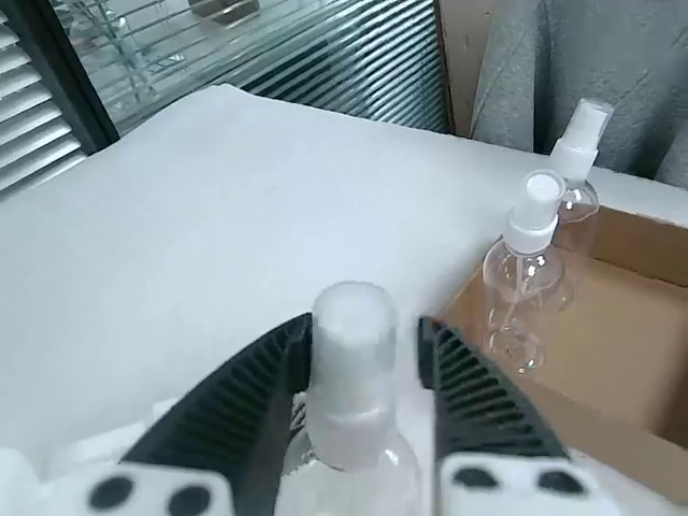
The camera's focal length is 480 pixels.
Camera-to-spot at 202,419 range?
It's roughly 8.6 centimeters from the lens.

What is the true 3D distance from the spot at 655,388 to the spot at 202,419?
Somewhere around 29.0 centimeters.

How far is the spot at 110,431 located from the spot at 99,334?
I'd say 9.3 centimeters.

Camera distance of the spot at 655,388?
Roughly 28.6 centimeters.

